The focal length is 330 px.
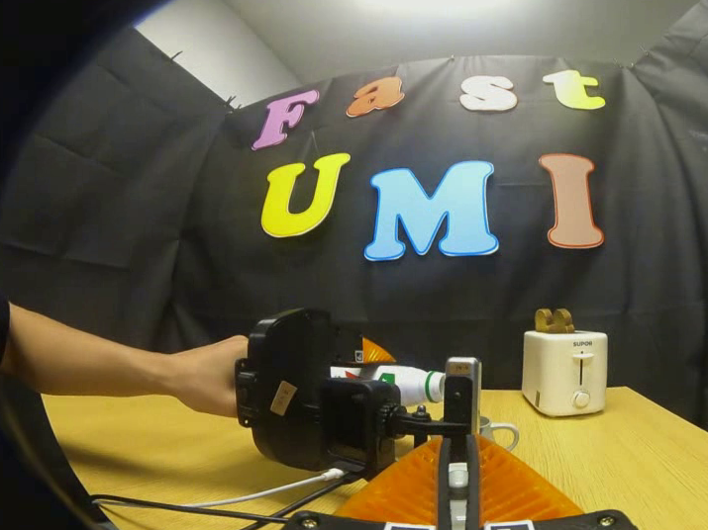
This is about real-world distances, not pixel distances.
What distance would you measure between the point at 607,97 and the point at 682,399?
3.583ft

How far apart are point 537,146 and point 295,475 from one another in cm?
99.4

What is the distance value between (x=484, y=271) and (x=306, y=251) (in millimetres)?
513

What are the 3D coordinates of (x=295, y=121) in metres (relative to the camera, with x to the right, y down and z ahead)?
(-0.285, -0.668, 1.160)

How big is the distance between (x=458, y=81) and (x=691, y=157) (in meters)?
0.86

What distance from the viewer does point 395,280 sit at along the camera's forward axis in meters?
0.81

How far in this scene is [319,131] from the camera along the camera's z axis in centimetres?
110.0

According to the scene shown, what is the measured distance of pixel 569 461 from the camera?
0.736 feet

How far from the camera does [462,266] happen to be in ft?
2.43

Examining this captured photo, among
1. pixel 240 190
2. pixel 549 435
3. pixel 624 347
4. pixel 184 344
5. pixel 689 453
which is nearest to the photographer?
pixel 689 453

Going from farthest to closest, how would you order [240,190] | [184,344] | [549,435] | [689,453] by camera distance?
[240,190] > [184,344] > [549,435] > [689,453]

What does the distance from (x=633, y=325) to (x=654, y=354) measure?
3.98 inches

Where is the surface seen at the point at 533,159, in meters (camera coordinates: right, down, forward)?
(0.467, -0.356, 0.728)

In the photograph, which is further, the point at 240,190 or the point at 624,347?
the point at 240,190

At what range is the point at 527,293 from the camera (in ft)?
2.19

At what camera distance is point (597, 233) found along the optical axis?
0.61m

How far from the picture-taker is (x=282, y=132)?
115.3 centimetres

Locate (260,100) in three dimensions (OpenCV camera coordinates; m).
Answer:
(-0.542, -0.935, 1.330)

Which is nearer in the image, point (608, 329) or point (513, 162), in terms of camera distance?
point (608, 329)

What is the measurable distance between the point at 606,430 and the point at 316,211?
0.92m

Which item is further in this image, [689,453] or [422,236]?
[422,236]

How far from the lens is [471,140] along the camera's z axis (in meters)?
0.83

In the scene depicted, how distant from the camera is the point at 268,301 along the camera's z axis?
0.95m
